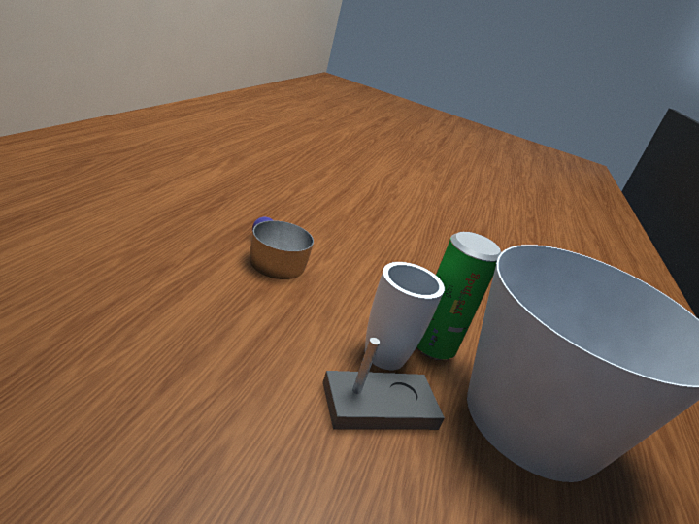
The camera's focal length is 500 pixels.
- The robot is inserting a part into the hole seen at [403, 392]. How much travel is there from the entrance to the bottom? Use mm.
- Roughly 3 mm
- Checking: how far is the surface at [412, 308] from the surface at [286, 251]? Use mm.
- Roughly 182 mm
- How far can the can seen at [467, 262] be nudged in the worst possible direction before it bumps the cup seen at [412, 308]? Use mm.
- Roughly 10 mm
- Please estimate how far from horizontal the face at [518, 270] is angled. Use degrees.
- Roughly 79°
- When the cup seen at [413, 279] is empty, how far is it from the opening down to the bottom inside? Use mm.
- Roughly 92 mm
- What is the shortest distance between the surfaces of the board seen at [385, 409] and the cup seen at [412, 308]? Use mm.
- Roughly 17 mm
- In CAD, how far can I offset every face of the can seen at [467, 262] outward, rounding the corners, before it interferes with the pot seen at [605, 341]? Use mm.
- Roughly 6 mm
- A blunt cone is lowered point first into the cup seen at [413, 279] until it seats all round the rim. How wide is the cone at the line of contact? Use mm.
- Roughly 51 mm
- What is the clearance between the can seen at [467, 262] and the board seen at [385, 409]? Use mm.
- Roughly 46 mm
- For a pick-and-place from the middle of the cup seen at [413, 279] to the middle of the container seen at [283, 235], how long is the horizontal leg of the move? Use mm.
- Roughly 187 mm
